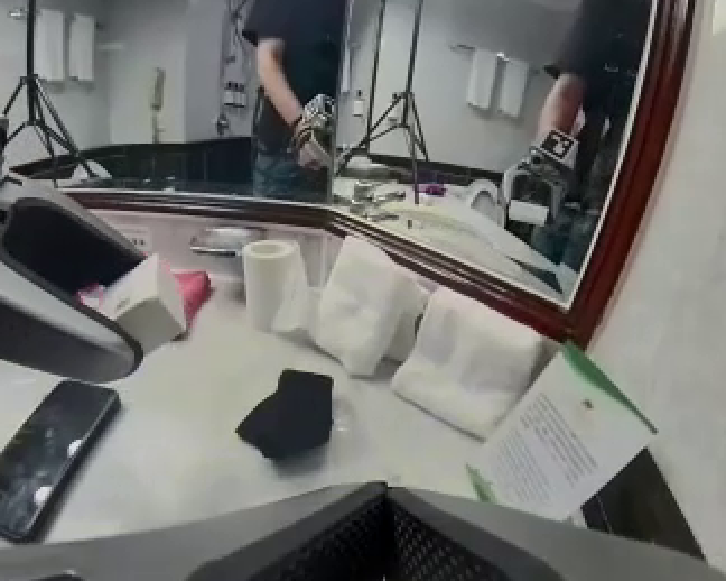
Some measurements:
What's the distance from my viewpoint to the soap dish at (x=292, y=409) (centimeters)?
27.3cm
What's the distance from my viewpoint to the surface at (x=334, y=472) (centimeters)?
26.1cm
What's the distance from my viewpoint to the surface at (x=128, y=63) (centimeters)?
160.3cm
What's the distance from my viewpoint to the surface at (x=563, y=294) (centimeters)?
28.5cm
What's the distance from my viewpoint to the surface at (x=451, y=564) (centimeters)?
6.6cm
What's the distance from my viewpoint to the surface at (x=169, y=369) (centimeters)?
35.0cm
